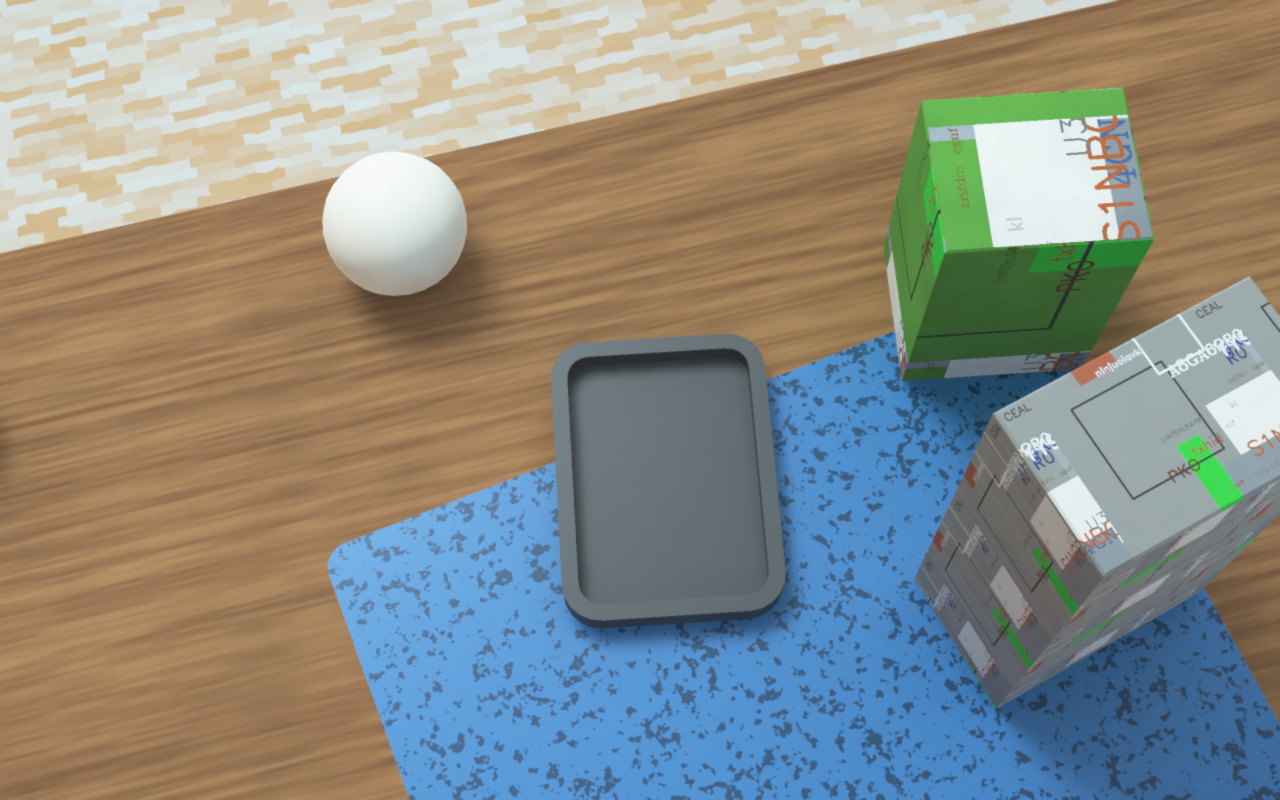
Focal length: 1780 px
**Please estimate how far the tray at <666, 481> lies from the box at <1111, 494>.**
Close to 22.0 cm.

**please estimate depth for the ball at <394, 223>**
Roughly 67.7 cm from the viewpoint.

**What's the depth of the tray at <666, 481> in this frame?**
Approximately 69.0 cm.

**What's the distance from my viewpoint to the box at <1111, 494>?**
I'd estimate 50.9 cm.

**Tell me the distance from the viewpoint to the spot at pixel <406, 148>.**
Looks like 164.0 cm.

